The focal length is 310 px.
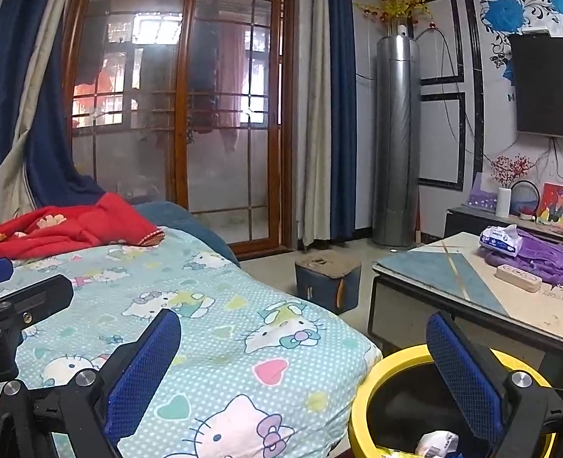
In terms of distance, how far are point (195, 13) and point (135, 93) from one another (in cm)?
74.6

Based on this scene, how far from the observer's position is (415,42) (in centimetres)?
200.3

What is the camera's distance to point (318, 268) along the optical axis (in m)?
1.427

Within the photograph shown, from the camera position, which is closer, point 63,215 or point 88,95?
point 63,215

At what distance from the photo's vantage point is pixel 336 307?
1396 mm

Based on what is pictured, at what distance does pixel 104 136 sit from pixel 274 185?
4.359 feet

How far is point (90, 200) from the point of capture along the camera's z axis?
137.6 centimetres

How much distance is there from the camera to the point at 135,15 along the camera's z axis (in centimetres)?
153.3

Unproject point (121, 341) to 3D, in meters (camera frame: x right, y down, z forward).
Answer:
(-0.191, 0.131, 0.306)

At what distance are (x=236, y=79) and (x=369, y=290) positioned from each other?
1.727m

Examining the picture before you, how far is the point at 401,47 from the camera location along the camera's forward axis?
2.002 meters

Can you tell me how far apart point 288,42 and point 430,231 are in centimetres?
197.7

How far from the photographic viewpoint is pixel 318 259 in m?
1.530

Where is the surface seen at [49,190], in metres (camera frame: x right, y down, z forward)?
(-1.178, -0.194, 1.200)

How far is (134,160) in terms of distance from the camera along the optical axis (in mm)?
1793

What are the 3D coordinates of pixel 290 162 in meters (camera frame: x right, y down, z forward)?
(0.065, -0.506, 2.294)

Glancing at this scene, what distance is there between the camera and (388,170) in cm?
227.8

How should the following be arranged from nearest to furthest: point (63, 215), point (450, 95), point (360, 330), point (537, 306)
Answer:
point (537, 306), point (63, 215), point (360, 330), point (450, 95)

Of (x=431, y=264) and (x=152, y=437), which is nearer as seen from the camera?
(x=152, y=437)

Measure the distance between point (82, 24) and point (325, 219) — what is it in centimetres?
230.1

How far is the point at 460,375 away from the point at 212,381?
22.5cm

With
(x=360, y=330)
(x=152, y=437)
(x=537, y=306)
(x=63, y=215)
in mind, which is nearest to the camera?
(x=152, y=437)

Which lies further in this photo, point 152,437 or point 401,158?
point 401,158
